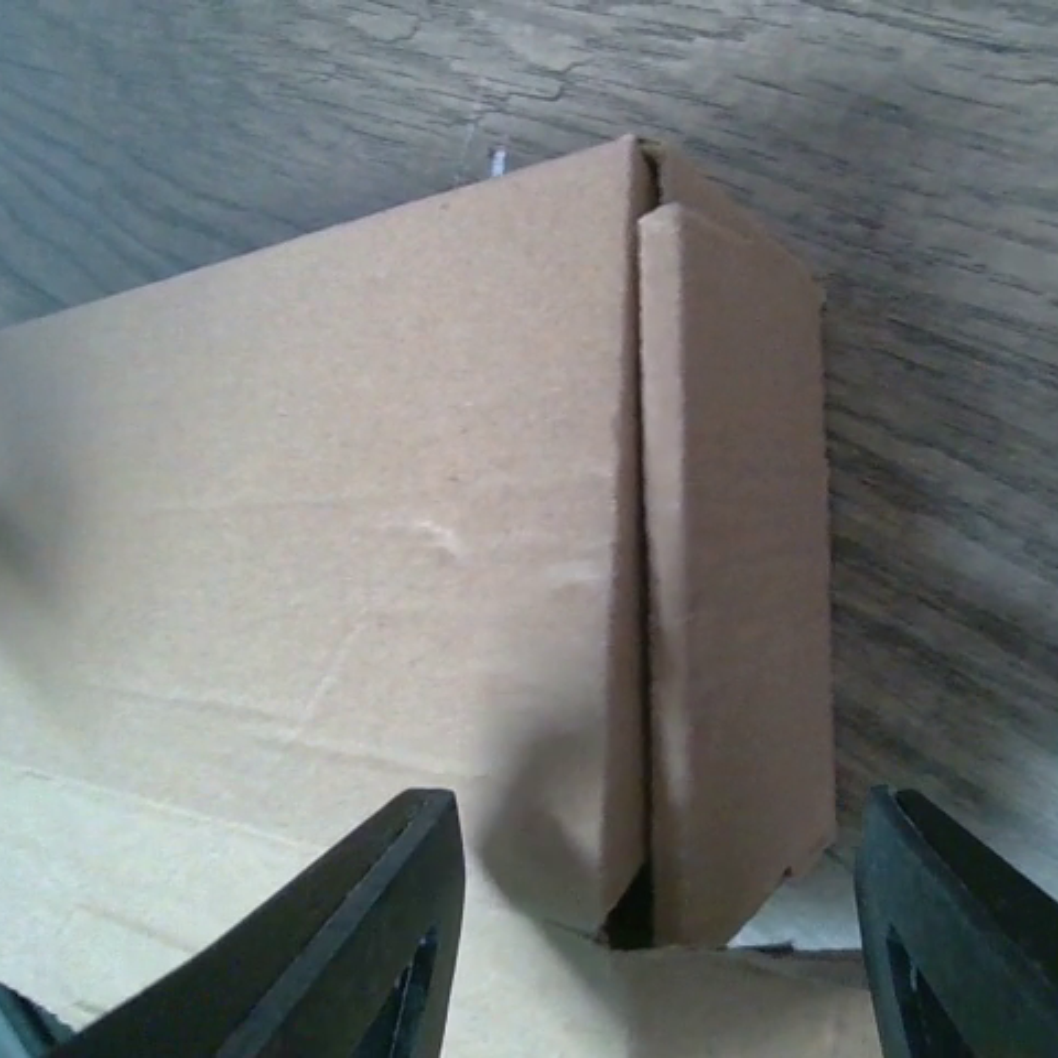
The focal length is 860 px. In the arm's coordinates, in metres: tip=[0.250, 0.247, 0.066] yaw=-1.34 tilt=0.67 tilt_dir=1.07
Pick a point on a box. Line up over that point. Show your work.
Box: at (437, 490)
Spot straight below the gripper: (665, 836)
Gap right in the picture ~ -0.033 m
Gap up in the picture ~ 0.039 m
Picture right, in the arm's axes = (cos(yaw), sin(yaw)) = (cos(-1.34), sin(-1.34)) = (0.229, -0.973)
Picture up, in the arm's axes = (-sin(yaw), cos(yaw)) = (0.973, 0.229)
Move = gap right * picture right + gap up * picture up = -0.033 * (0.229, -0.973) + 0.039 * (0.973, 0.229) = (0.030, 0.041) m
New position = tip + move = (0.250, 0.247) + (0.030, 0.041) = (0.280, 0.288) m
Length of the move = sqrt(0.030**2 + 0.041**2) = 0.051 m
Lined up before moving (within 0.02 m)? 0.051 >= 0.02, so no
